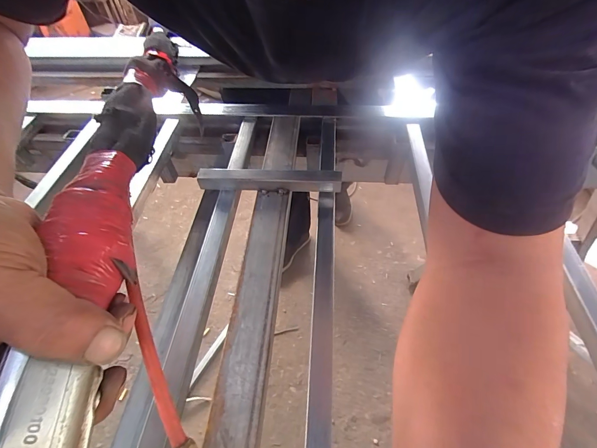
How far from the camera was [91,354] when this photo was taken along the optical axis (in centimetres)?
14.2

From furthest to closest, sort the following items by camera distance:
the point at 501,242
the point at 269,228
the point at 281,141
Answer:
the point at 281,141
the point at 269,228
the point at 501,242

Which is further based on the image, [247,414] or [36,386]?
[247,414]

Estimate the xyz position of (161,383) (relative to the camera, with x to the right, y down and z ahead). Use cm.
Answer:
(-8.1, 9.4, 18.4)

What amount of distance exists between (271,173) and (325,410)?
24.2 cm

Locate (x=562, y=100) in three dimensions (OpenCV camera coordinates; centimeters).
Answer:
(13.5, -6.3, 16.0)

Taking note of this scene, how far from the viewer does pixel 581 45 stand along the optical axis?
0.15 meters

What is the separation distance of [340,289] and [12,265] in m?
1.13

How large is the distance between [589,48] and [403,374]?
0.21 meters

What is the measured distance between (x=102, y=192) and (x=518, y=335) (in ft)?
0.88

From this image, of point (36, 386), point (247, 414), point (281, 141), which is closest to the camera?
point (36, 386)

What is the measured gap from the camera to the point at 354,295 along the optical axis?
46.66 inches

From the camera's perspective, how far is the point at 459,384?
0.19m

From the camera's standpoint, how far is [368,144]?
17.76 inches

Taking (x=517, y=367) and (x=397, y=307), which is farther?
(x=397, y=307)

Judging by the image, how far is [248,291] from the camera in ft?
0.96

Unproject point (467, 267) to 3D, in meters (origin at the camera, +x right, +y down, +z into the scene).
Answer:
(0.117, 0.030, 0.216)

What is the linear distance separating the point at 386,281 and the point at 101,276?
1.17 meters

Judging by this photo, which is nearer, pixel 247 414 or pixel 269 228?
pixel 247 414

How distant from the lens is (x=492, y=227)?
0.647 feet

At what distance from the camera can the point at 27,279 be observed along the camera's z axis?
130 millimetres

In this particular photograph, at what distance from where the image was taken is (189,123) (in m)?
0.48

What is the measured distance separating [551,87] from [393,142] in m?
0.28
